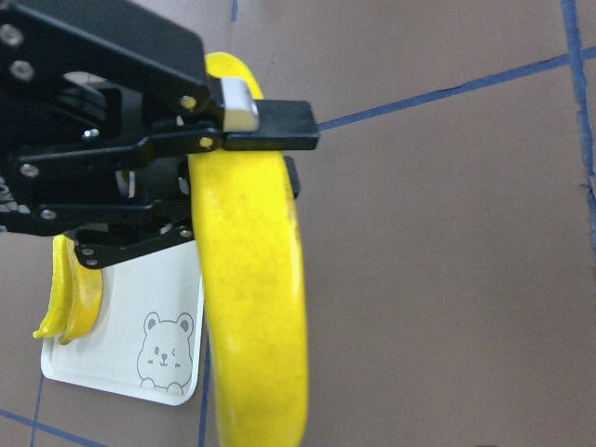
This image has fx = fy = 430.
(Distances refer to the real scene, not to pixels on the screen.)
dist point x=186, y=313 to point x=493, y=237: 37.6 centimetres
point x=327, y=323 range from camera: 43.3 centimetres
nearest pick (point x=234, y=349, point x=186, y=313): point x=234, y=349
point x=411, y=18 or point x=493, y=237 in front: point x=493, y=237
